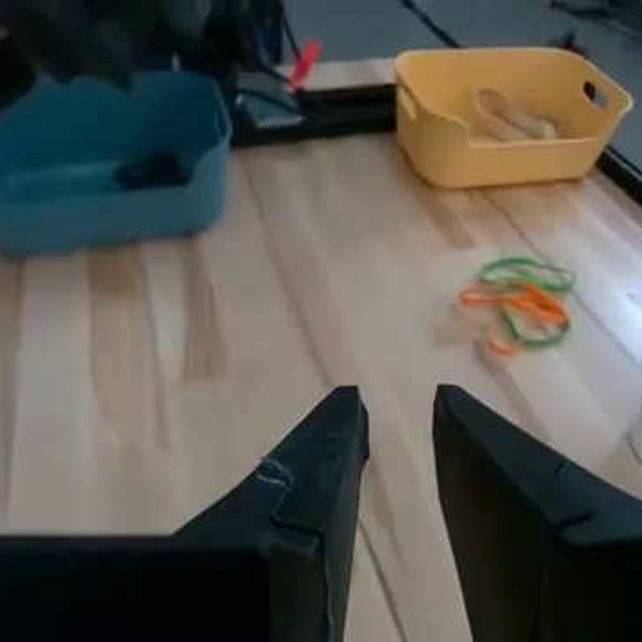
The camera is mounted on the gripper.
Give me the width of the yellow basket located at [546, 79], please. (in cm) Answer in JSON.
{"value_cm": 20.4}
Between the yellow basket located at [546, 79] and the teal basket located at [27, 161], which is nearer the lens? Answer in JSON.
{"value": "teal basket"}
